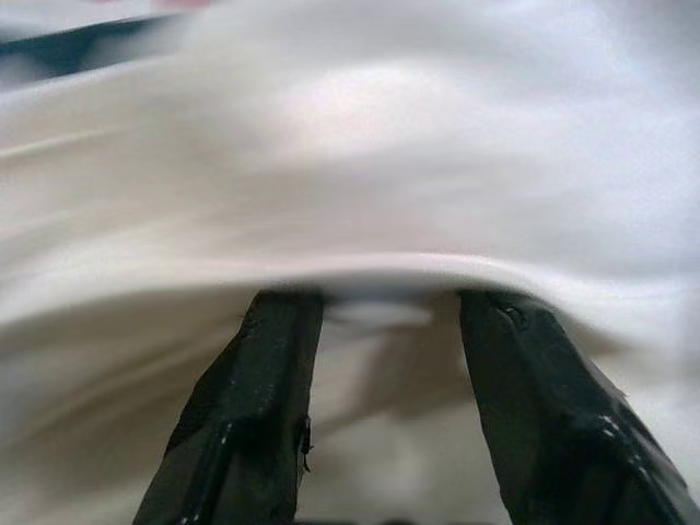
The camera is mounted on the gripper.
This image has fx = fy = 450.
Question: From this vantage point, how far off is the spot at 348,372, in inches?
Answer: around 3.9in

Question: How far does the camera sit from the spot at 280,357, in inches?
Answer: around 2.6in

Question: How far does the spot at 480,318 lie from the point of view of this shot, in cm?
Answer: around 8.1cm

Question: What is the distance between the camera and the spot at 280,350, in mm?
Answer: around 67mm

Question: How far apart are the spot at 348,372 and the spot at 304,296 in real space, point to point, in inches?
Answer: around 1.1in

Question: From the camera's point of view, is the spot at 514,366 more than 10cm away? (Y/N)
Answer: N

